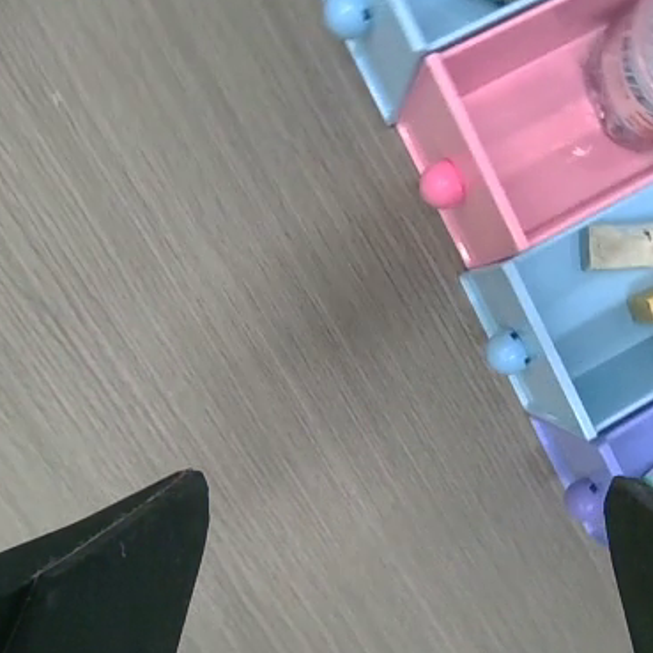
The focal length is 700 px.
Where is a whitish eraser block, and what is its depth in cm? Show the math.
Pixel: (646, 245)
Opposite edges: (641, 223), (643, 267)
Apparent size = sqrt((643 - 641)**2 + (267 - 223)**2) = 44 px
Physical size ~ 2.0 cm
Depth = focal length * physical size / apparent size = 700 * 2.0 / 44 = 31.8 cm
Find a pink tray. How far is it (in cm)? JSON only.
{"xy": [512, 153], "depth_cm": 31.6}
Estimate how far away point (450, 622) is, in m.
0.341
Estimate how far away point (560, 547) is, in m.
0.347
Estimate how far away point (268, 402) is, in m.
0.312
